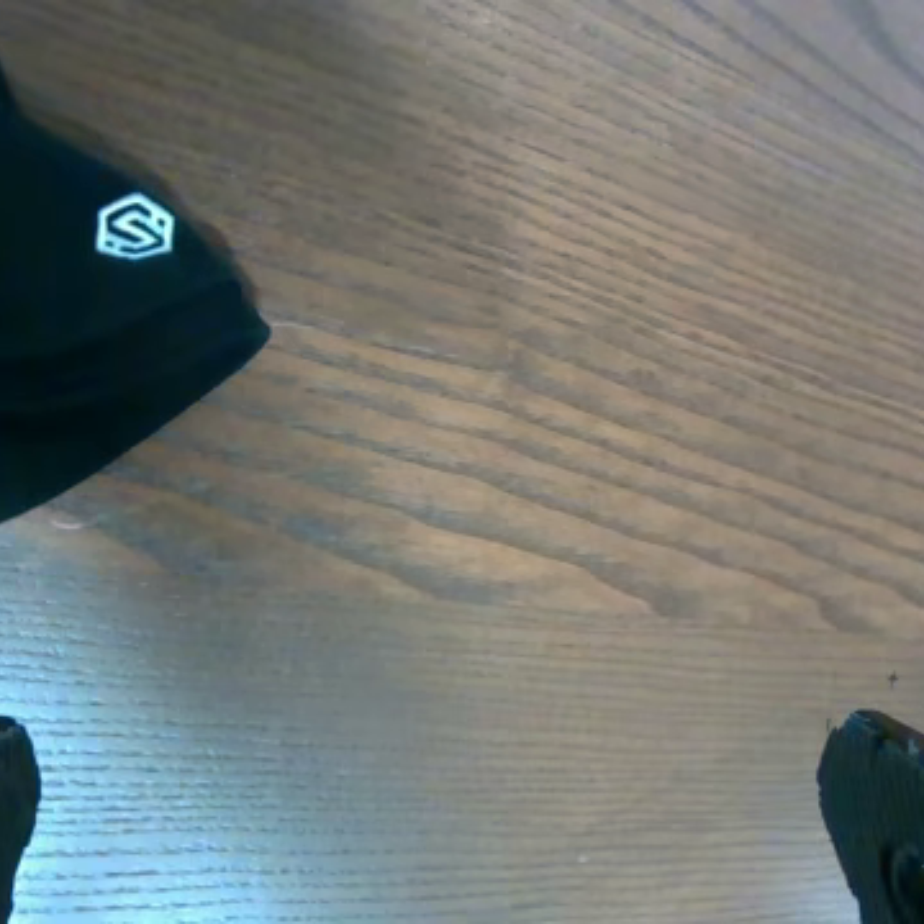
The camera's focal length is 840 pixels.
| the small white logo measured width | 1.7 cm |
